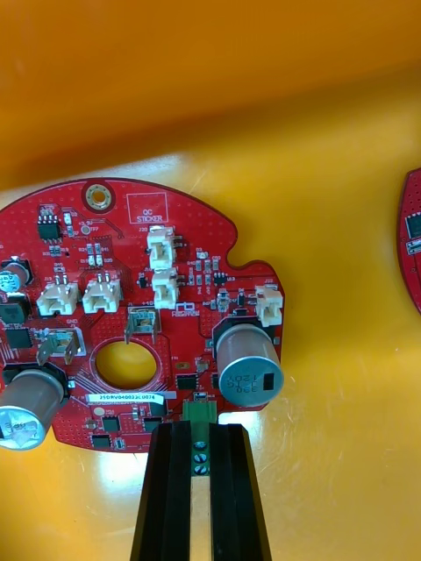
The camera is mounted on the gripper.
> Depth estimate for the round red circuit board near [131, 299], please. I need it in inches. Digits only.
3.9
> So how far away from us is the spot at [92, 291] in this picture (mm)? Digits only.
93
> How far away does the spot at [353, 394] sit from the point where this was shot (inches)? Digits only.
4.5
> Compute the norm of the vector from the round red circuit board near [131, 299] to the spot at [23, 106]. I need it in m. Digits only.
0.059
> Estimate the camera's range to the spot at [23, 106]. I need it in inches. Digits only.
3.5
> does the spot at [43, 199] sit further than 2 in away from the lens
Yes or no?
yes
